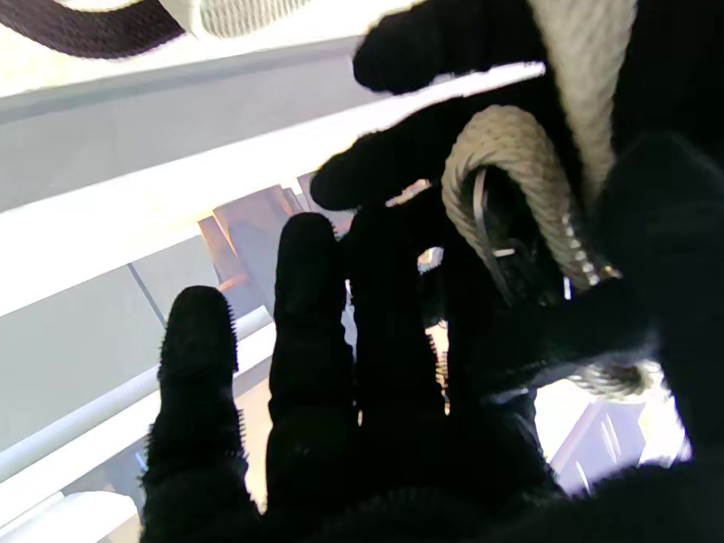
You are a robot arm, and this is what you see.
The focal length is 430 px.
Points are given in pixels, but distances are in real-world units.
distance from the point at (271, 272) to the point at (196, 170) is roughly 11.7 cm
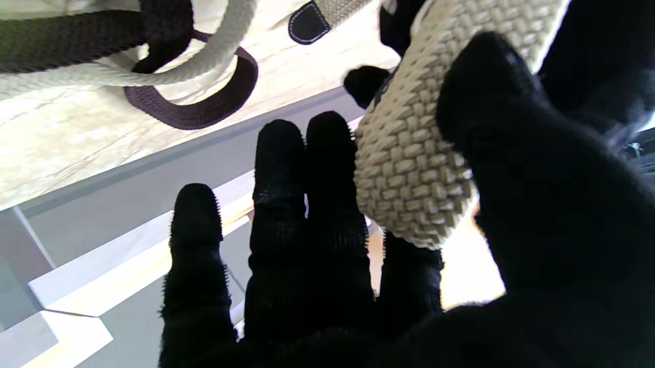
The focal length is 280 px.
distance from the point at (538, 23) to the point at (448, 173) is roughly 6.1 cm
